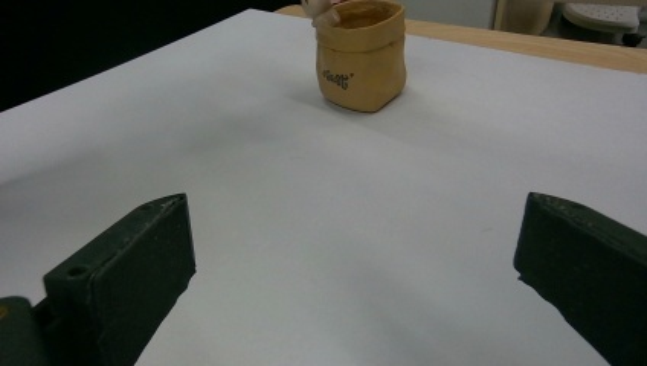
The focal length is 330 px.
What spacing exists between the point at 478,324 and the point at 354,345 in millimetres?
59

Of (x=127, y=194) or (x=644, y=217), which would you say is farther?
(x=127, y=194)

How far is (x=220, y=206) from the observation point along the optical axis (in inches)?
9.75

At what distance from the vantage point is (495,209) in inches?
7.89

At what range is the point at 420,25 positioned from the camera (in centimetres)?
48.6

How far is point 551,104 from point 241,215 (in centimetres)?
25.9

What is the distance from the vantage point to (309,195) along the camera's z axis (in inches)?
9.39

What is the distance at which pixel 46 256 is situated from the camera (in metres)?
0.241

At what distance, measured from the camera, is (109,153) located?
13.24 inches

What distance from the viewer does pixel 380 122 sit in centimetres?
28.9

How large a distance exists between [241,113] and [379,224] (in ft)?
0.684

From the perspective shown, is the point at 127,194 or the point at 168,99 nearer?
the point at 127,194

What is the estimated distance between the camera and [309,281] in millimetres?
188

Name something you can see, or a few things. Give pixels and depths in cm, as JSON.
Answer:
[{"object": "cup", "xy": [360, 52], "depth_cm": 26.4}]

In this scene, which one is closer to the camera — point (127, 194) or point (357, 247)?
point (357, 247)

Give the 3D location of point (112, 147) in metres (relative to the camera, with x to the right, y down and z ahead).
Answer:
(-0.220, -0.037, 0.344)

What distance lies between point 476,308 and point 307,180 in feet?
0.460

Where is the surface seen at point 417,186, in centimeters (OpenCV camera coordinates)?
(6.4, 0.3, 22.6)
